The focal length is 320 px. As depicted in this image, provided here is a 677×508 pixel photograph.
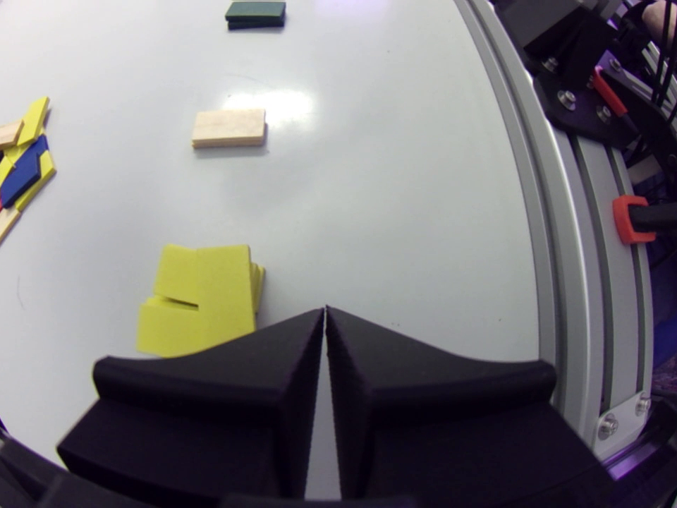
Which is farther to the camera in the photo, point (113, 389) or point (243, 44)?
point (243, 44)

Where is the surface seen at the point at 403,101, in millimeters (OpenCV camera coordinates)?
(41, -92, 177)

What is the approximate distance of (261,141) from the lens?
0.509 feet

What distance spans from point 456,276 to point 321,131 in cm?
10.5

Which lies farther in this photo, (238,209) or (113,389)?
(238,209)

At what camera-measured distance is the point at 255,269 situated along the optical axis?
130mm

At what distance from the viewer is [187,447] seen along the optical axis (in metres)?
0.04

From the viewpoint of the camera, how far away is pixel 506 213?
0.17 meters

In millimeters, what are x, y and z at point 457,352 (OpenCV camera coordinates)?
(59, 49, 146)

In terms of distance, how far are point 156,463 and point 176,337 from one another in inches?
3.30

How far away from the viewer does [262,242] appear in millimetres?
149

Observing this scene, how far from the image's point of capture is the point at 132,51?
17.0 cm

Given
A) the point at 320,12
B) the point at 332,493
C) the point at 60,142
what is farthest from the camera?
the point at 320,12

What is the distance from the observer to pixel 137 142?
0.505 feet

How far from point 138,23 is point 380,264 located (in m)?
0.28

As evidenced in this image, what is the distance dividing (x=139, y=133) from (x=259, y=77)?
8.2 centimetres

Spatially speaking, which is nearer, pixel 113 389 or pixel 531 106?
pixel 113 389

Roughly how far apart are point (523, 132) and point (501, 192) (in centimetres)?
4.4

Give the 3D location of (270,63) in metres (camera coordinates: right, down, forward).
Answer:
(-0.042, -0.121, 0.175)

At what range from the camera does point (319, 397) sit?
0.15m

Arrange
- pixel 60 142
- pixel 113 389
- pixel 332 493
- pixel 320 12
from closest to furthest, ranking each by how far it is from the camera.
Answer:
pixel 113 389, pixel 332 493, pixel 60 142, pixel 320 12

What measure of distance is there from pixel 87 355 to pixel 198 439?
0.450ft

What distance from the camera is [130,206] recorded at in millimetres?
145
